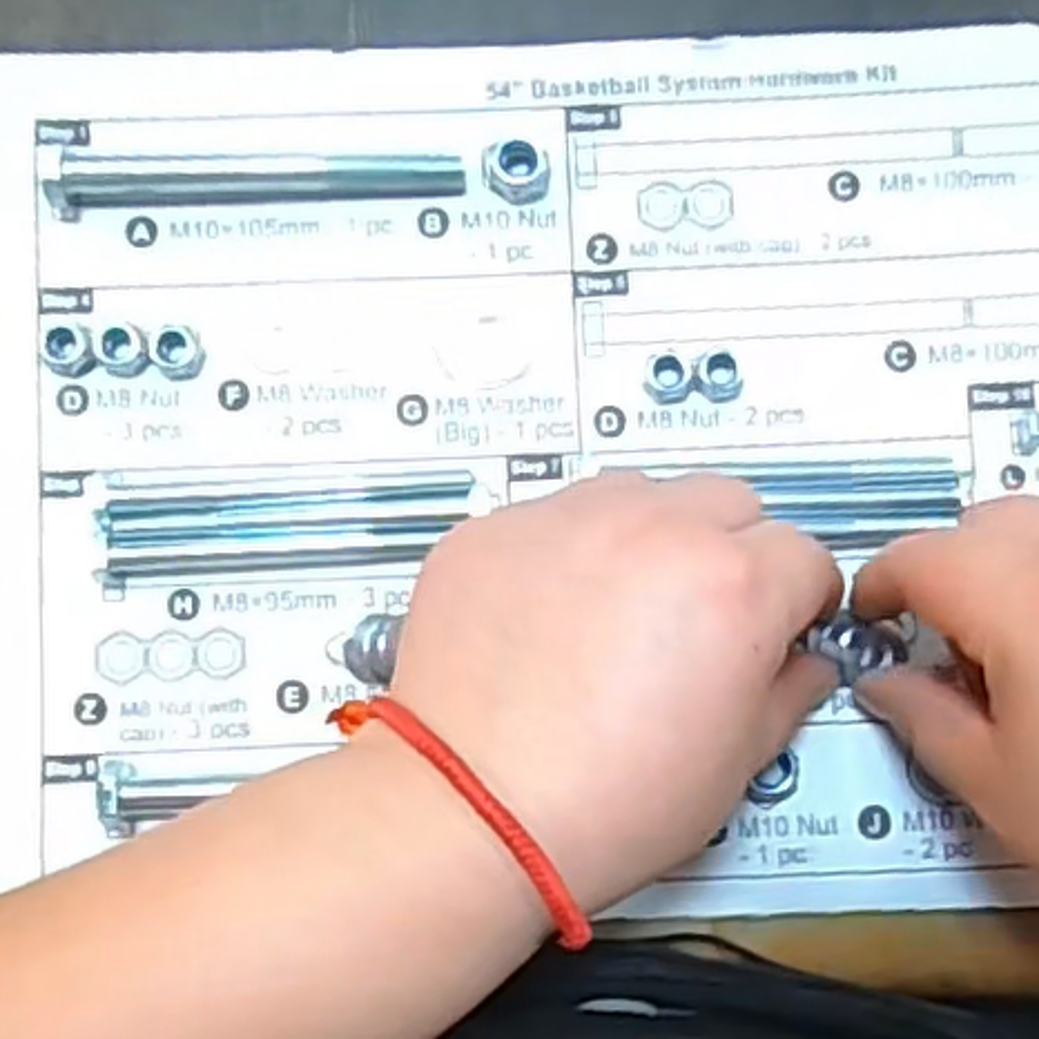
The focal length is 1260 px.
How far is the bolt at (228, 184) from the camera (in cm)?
34.3
